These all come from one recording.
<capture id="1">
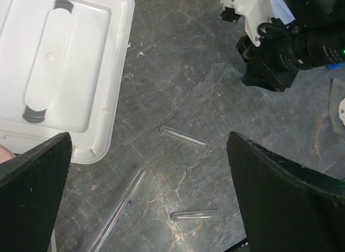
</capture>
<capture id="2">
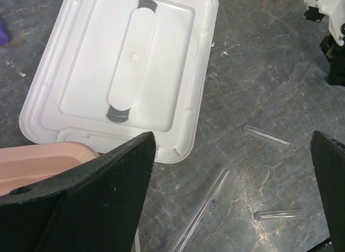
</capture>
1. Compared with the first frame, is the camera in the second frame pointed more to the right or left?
Left.
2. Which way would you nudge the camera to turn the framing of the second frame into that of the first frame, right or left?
Right.
